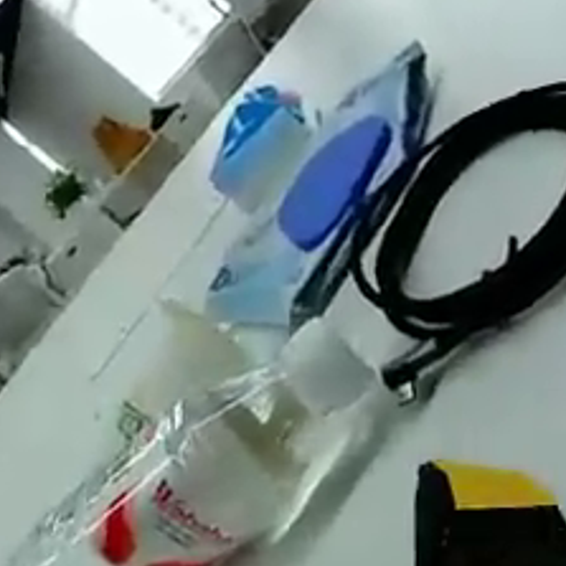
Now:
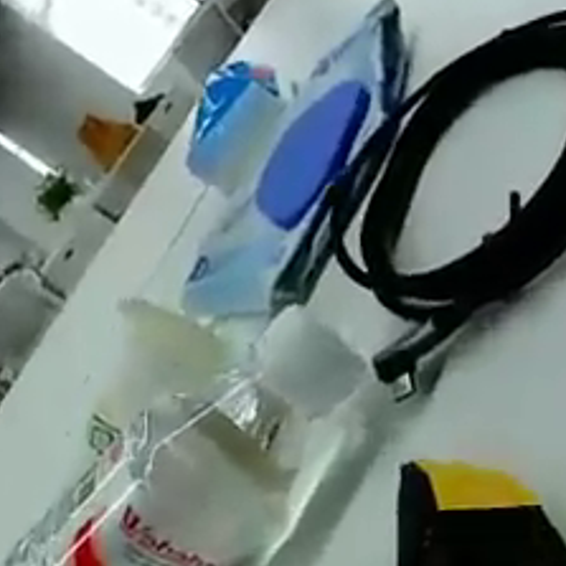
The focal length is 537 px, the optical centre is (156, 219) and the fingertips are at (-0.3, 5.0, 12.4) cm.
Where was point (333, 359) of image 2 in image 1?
[347, 366]
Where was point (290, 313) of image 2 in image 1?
[314, 323]
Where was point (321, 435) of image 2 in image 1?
[331, 433]
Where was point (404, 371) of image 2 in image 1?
[407, 381]
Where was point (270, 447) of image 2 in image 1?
[285, 441]
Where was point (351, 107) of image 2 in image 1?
[373, 142]
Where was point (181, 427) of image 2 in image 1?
[210, 416]
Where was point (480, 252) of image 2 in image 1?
[480, 285]
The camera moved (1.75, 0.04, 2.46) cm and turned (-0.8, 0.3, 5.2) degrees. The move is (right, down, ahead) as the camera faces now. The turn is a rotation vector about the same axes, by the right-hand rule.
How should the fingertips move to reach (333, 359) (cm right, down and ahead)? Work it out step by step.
In image 1: (347, 366)
Lens distortion: too large to triangulate
Depth ~ 15.0 cm
Right of the camera ~ 5.3 cm
Down from the camera ~ 4.1 cm
From the fingertips = (right, down, depth) - fingertips = (5.3, 4.1, 15.0) - (-0.3, 5.0, 12.4) = (5.6, -0.9, 2.6) cm
Between the fingers? no
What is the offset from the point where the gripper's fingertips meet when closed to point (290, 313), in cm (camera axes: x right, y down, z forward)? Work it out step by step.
In image 1: (314, 323)
Lens distortion: too large to triangulate
Depth ~ 15.8 cm
Right of the camera ~ 4.1 cm
Down from the camera ~ 2.8 cm
From the fingertips = (right, down, depth) - fingertips = (4.1, 2.8, 15.8) - (-0.3, 5.0, 12.4) = (4.4, -2.2, 3.4) cm
Between the fingers? no
